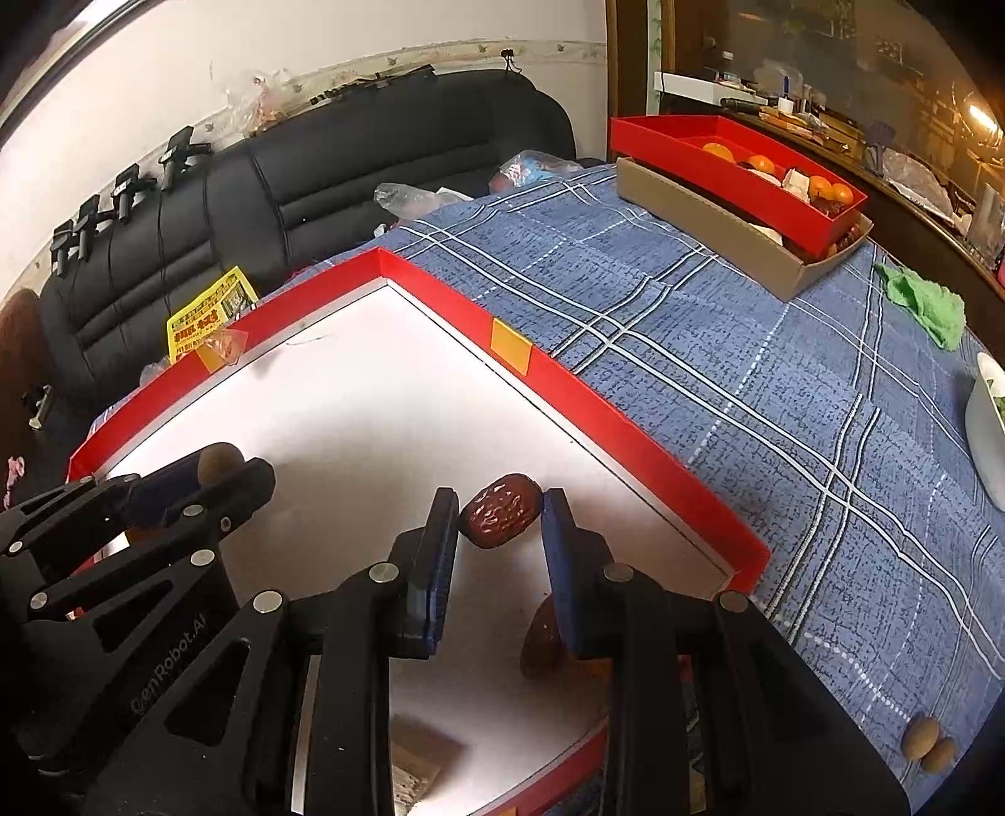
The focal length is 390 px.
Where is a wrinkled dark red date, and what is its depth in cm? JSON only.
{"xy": [507, 505], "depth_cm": 11.2}
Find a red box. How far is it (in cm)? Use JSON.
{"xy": [668, 142], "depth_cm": 26.0}
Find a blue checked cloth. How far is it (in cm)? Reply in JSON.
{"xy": [818, 409], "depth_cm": 16.0}
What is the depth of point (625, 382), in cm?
18.3
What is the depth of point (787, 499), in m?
0.134
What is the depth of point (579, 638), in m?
0.061
